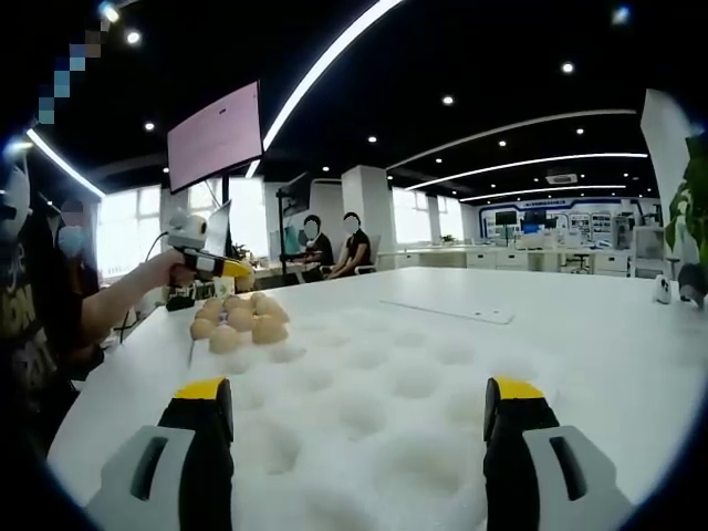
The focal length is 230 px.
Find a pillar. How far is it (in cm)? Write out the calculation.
Location: (365, 185)
Opposite edges: (346, 211), (392, 207)
Apparent size = sqrt((392 - 346)^2 + (211 - 207)^2) = 46 px
Physical size ≈ 97.9 cm
Depth = focal length * physical size / apparent size = 230 * 97.9 / 46 = 489.5 cm
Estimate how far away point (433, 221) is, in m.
6.07
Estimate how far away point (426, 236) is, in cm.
607.9
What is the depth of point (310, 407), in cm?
12.5
